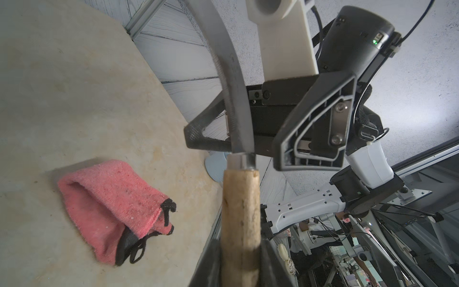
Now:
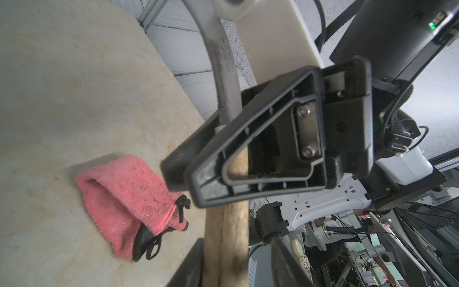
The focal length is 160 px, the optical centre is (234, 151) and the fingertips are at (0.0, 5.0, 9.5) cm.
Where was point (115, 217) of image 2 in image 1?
[98, 220]
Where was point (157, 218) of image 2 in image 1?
[142, 221]
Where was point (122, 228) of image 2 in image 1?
[105, 232]
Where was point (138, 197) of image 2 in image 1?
[122, 200]
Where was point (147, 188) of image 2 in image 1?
[132, 191]
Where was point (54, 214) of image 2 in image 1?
[32, 218]
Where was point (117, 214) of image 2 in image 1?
[100, 218]
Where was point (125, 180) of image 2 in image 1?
[109, 183]
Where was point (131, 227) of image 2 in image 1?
[114, 231]
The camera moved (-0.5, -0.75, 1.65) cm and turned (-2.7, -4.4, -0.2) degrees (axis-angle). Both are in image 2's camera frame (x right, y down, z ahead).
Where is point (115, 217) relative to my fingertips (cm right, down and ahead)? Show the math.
Same point in image 1: (98, 220)
Lens distortion: small, but non-square pixels can throw off triangulation
Depth by eye ~ 23.5 cm
Right of the camera ~ -17.6 cm
Down from the camera ~ 8.9 cm
From the fingertips = (right, down, depth) - fingertips = (-17.6, 8.9, 23.5) - (0.0, 5.0, 9.5) = (-17.6, 3.9, 14.0) cm
Would closing now pinch that exact spot? no
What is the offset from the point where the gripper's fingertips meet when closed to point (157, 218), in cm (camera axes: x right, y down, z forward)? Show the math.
Same point in image 1: (142, 221)
Lens distortion: small, but non-square pixels can throw off triangulation
Depth by eye ~ 24.4 cm
Right of the camera ~ -11.8 cm
Down from the camera ~ 9.5 cm
From the fingertips = (right, down, depth) - fingertips = (-11.8, 9.5, 24.4) - (0.0, 5.0, 9.5) = (-11.8, 4.5, 14.9) cm
Would closing now pinch that exact spot? no
